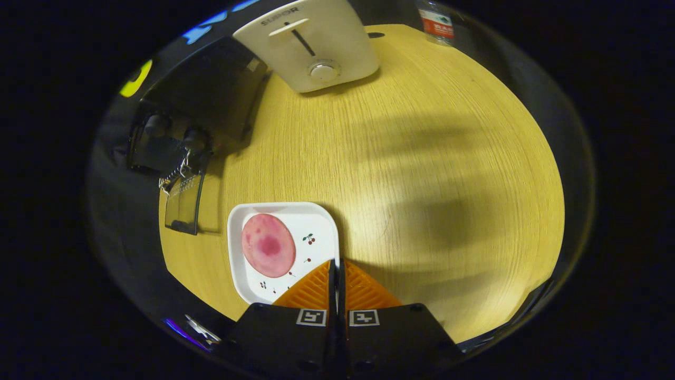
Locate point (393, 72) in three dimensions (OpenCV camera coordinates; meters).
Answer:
(0.079, -0.211, 0.185)

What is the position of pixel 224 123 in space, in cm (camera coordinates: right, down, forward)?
(-17.6, -11.9, 18.6)

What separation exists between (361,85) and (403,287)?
285 mm

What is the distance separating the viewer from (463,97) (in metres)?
0.15

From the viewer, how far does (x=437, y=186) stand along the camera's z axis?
141 mm

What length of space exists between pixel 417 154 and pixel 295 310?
0.17 m

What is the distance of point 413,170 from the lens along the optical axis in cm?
15.1

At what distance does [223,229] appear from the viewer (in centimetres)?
21.3

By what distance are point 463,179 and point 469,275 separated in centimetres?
10.8

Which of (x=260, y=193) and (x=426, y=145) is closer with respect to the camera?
(x=426, y=145)

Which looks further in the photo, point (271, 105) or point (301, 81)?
point (271, 105)

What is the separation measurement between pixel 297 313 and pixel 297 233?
11.2cm

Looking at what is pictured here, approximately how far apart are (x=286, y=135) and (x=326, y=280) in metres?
0.20

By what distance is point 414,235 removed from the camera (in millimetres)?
136

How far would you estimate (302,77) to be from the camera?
16.4cm

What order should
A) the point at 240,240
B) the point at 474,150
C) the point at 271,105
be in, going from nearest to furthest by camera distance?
the point at 474,150
the point at 240,240
the point at 271,105

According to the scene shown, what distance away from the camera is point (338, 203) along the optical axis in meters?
0.17

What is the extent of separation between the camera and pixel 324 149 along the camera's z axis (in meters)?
0.19

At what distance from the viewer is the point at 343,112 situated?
0.630 ft

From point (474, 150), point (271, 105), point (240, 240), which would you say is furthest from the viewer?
point (271, 105)

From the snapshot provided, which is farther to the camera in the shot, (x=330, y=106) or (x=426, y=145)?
(x=330, y=106)

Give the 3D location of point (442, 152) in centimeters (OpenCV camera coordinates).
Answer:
(10.1, -4.7, 14.6)

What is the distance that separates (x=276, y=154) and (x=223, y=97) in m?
0.15
